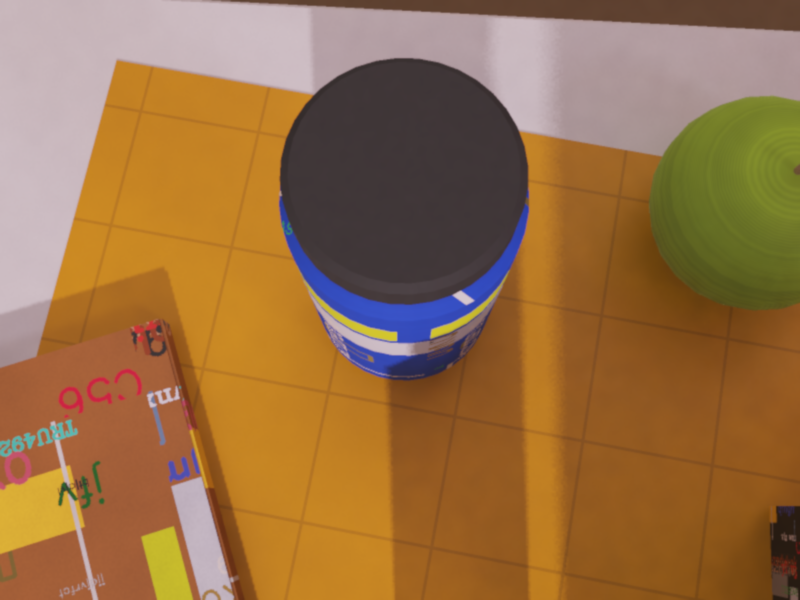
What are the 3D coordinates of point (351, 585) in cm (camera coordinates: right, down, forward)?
(-1.6, 9.6, 32.4)

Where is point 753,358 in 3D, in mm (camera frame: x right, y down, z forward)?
(124, 21, 339)

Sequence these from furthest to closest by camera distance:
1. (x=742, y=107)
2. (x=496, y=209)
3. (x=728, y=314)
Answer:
(x=728, y=314) → (x=742, y=107) → (x=496, y=209)

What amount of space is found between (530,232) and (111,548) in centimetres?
18.0

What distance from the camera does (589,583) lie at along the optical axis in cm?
32.3

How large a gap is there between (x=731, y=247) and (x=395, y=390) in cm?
12.1

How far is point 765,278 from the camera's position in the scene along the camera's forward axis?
0.29 metres

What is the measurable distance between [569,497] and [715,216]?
0.351ft

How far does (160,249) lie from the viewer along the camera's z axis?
34.8cm

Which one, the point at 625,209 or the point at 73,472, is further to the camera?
the point at 625,209

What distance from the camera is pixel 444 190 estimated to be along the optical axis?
0.21m

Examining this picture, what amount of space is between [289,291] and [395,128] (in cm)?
14.1

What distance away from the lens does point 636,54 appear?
1.194ft

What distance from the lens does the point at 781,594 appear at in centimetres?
31.4

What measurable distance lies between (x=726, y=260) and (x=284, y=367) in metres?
0.15

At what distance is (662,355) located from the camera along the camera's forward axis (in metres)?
0.34

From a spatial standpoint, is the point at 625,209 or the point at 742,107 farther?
the point at 625,209

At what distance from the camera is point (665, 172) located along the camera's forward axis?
0.31 m

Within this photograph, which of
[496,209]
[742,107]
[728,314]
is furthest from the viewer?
[728,314]

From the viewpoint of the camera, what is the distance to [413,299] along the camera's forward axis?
0.700 ft

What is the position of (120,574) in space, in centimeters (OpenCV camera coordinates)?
(-9.1, 8.9, 31.3)

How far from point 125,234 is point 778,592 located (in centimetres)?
25.6
